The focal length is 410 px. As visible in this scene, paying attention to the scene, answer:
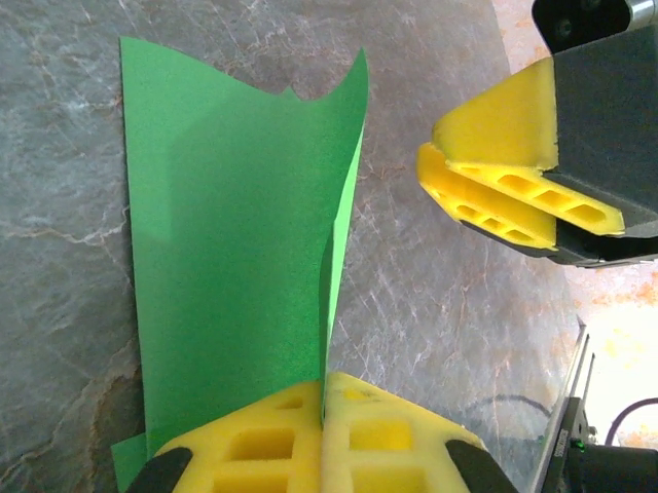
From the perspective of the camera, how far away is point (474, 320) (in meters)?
0.260

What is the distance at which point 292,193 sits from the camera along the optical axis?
0.144m

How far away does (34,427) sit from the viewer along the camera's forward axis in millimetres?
76

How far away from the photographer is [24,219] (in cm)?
8.2

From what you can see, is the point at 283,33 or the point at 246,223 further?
the point at 283,33

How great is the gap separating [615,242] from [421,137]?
0.133 m

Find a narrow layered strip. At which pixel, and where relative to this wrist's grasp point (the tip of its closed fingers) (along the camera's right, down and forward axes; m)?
(238, 227), offset (-0.027, -0.041, 0.030)

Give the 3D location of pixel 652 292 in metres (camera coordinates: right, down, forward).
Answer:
(0.453, 0.062, 0.553)

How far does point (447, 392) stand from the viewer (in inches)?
8.31

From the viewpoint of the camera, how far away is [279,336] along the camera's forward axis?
0.126 m

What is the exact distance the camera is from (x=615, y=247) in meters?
0.152

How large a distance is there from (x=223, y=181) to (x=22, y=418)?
7.6cm

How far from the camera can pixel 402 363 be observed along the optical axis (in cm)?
18.3

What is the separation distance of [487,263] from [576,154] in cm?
20.5

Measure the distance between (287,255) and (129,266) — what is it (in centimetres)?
5.2

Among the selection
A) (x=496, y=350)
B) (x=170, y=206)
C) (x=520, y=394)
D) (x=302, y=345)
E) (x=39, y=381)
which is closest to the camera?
(x=39, y=381)

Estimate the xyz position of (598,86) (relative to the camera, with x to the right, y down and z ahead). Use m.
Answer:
(0.077, -0.045, 0.113)

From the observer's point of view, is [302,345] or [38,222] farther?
[302,345]
